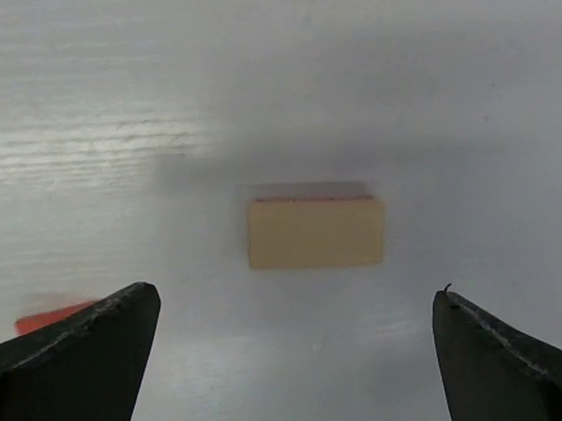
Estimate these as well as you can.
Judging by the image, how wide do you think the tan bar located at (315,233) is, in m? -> about 0.029 m
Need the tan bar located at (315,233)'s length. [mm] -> about 59 mm
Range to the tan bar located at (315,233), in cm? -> about 22.2 cm
